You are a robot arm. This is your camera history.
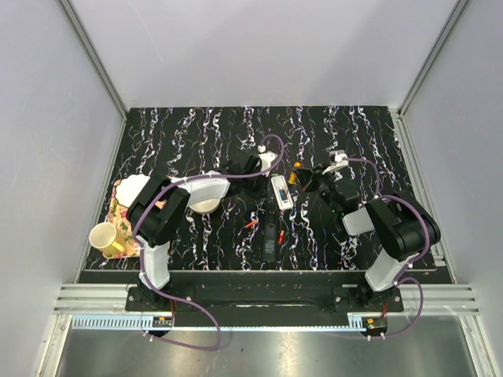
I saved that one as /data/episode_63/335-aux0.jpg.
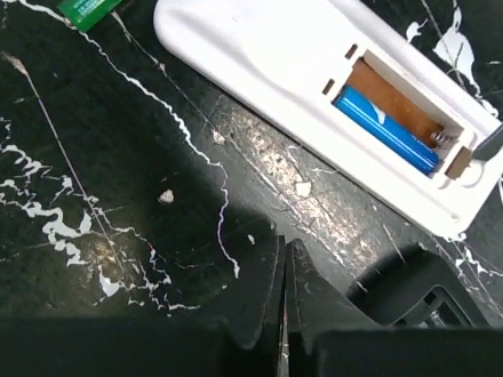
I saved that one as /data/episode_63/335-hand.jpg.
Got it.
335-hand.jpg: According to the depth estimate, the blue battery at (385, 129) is 14.6 cm from the camera.
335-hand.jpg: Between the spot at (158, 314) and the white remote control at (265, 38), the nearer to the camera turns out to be the white remote control at (265, 38).
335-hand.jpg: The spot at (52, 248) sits 15.3 cm from the camera.
